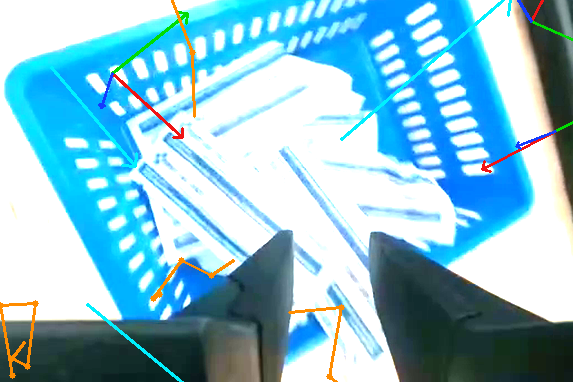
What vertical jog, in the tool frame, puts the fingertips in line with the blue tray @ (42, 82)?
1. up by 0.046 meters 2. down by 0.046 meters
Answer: 1
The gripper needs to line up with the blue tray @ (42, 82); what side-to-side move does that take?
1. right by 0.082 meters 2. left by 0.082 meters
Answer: 2
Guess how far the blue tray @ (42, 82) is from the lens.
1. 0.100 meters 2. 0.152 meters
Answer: 1
